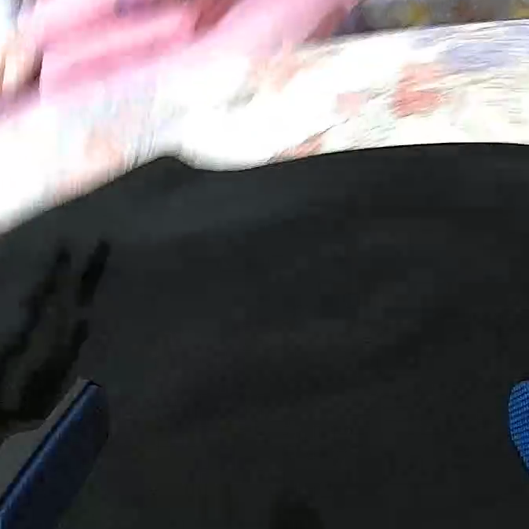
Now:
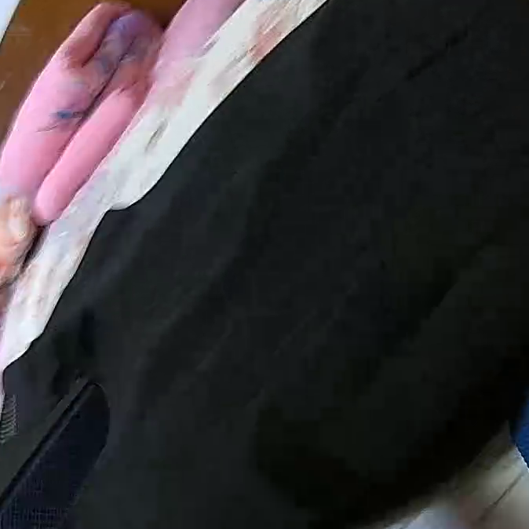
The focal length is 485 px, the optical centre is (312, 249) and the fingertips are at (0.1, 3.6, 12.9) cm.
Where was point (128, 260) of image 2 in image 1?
[182, 233]
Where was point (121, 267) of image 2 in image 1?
[170, 233]
